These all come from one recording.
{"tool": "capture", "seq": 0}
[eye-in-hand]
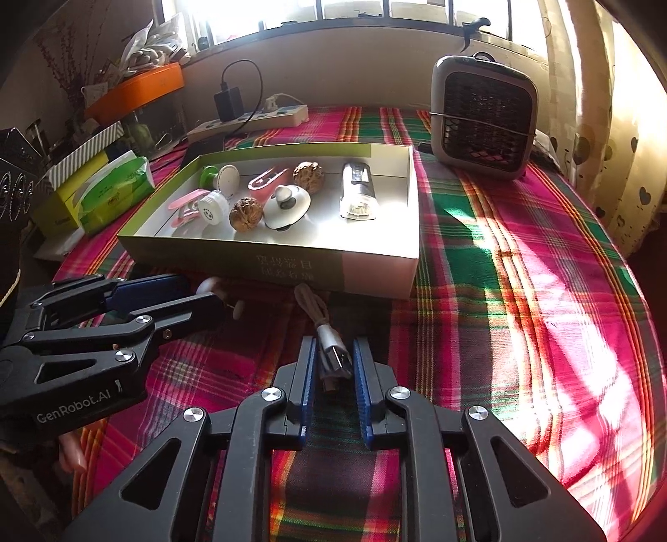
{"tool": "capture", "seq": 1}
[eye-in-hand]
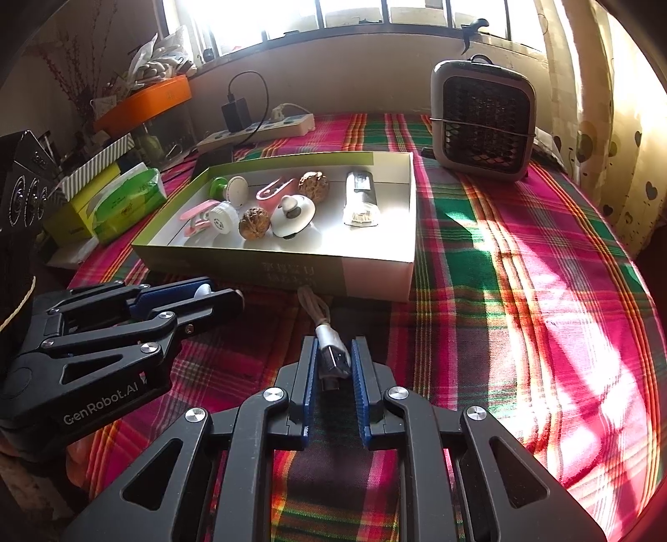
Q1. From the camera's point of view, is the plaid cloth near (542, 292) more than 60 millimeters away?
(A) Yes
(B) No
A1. A

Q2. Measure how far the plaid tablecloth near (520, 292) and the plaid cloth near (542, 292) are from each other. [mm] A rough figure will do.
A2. 20 millimeters

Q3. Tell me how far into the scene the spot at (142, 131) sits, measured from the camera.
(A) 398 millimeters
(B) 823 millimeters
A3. A

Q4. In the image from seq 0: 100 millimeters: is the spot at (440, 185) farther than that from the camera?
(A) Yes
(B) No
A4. A

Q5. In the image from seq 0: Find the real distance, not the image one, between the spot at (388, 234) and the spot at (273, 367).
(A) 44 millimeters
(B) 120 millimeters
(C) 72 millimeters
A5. B

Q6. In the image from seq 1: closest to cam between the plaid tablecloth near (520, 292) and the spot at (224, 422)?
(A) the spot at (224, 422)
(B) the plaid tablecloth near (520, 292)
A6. A

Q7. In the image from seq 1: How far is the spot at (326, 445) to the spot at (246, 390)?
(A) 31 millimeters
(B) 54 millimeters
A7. B

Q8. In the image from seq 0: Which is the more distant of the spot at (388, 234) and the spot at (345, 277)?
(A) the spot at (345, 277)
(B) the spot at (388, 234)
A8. B

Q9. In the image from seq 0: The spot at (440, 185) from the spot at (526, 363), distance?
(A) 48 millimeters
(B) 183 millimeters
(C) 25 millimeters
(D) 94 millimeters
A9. B

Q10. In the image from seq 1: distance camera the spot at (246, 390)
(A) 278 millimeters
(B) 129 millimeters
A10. B

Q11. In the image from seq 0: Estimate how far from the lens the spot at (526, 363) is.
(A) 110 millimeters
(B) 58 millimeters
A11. A

